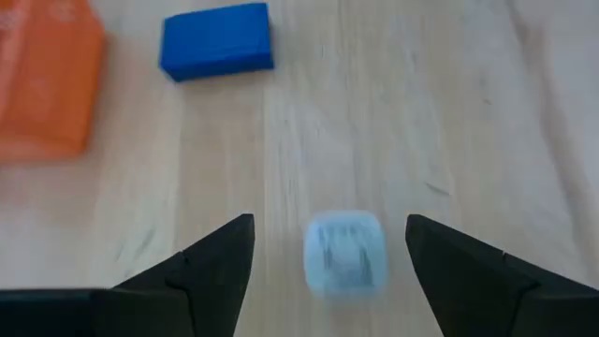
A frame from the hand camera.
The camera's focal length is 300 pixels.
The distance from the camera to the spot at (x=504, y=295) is 2.4in.
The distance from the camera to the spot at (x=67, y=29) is 6.0in.
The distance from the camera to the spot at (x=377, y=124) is 6.1in.
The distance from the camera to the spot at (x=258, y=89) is 6.7in.
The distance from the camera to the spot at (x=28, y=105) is 5.1in.
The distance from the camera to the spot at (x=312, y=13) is 7.1in.
